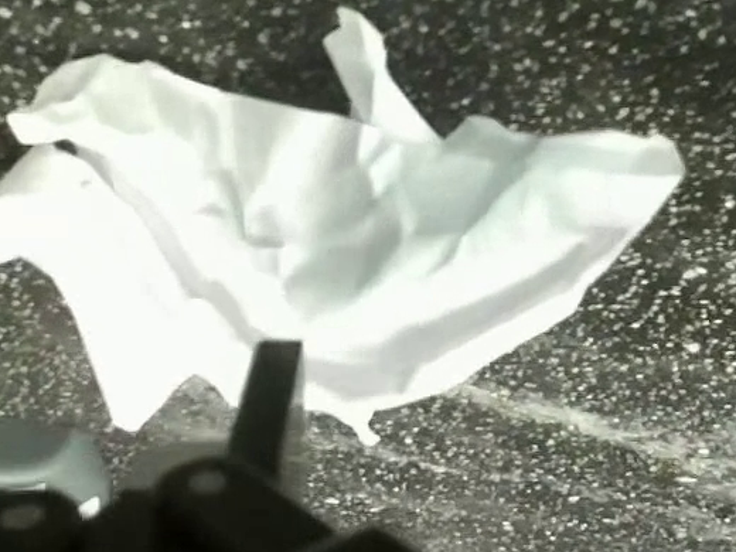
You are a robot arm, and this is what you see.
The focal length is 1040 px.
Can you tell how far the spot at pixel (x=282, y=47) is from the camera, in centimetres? roughly 21.9 cm
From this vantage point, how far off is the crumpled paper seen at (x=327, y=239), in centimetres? roughly 24.4 cm
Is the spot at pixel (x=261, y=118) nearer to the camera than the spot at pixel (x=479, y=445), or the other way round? the spot at pixel (x=261, y=118)
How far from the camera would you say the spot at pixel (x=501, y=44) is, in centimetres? roughly 21.5 cm
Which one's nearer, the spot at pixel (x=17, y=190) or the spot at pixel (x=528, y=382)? the spot at pixel (x=17, y=190)
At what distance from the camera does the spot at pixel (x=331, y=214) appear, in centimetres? roughly 24.1 cm
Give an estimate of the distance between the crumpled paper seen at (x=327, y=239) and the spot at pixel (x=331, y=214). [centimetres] roughly 0.7 cm
